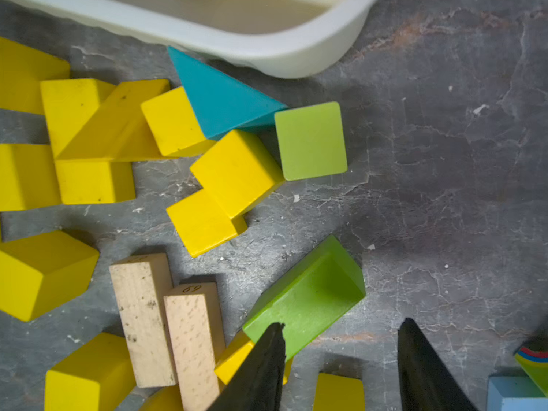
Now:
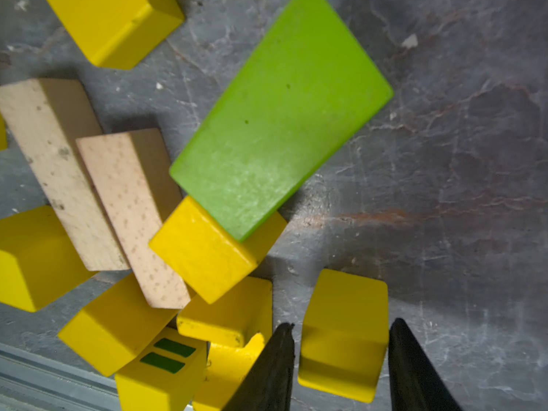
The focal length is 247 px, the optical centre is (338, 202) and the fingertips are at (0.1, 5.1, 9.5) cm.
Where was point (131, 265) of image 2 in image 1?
[178, 381]
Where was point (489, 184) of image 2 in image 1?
[417, 317]
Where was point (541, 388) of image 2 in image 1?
out of view
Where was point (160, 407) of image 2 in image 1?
out of view
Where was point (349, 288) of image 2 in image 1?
[337, 386]
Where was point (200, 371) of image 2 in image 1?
out of view
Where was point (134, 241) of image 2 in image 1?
[187, 363]
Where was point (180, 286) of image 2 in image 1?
[215, 395]
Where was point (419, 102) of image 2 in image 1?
[377, 274]
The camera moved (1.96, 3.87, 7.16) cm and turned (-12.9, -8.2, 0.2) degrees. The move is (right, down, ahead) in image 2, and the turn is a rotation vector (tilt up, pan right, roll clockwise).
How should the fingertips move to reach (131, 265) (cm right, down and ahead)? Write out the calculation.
Match in image 1: (178, 381)
Lens distortion: small
Corrected for the turn = (178, 381) rotated by (12.9, 8.2, -0.2) degrees = (239, 298)
Shift in x = 239 - 131 = 108 px
Pixels from centre = 239 - 338 = -99 px
Depth = (focal length * move right - pixels from centre * move ahead) / shift = (247 * 1.96 - (-99) * 7.16) / 108 = (484.12 - (-708.84)) / 108 = 1192.96 / 108 = 11.0 cm
Right of the camera: about -9.3 cm
Down from the camera: about 2.6 cm
From the fingertips = (right, down, depth) - fingertips = (-9.3, 2.6, 11.0) - (0.1, 5.1, 9.5) = (-9.4, -2.5, 1.5) cm
Between the fingers? no
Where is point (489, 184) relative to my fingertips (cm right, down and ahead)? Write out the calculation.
Match in image 1: (417, 317)
Lens distortion: small, but non-square pixels can throw off triangulation
Depth: about 8.8 cm
Right of the camera = (x - centre x) * depth / focal length = (489 - 338) * 8.8 / 247 = 5.4 cm
Down from the camera = (y - centre y) * depth / focal length = (184 - 202) * 8.8 / 247 = -0.6 cm
From the fingertips = (right, down, depth) - fingertips = (5.4, -0.6, 8.8) - (0.1, 5.1, 9.5) = (5.3, -5.7, -0.7) cm
Between the fingers? no
